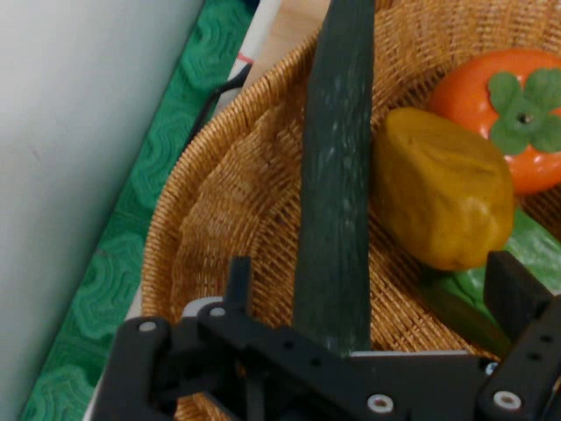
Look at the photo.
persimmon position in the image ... (504, 118)
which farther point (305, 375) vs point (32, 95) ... point (32, 95)
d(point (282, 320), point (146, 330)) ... 21.2cm
